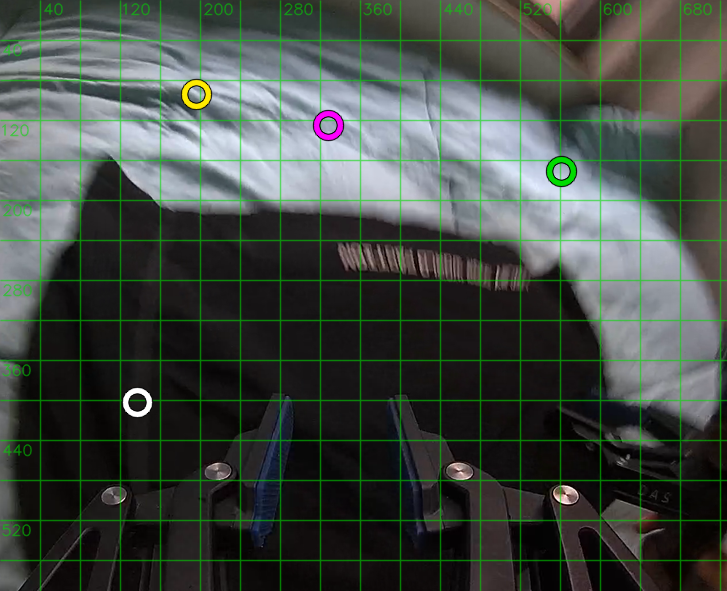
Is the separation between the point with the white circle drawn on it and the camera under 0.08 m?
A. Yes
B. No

B. No

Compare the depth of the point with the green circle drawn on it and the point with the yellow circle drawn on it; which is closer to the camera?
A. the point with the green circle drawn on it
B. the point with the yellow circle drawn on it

B. the point with the yellow circle drawn on it

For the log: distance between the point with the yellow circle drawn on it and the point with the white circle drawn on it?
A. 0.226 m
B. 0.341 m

B. 0.341 m

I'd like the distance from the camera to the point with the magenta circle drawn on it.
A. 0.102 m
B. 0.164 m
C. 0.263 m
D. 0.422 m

D. 0.422 m

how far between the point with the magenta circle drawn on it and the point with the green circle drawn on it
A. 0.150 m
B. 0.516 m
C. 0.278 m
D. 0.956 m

B. 0.516 m

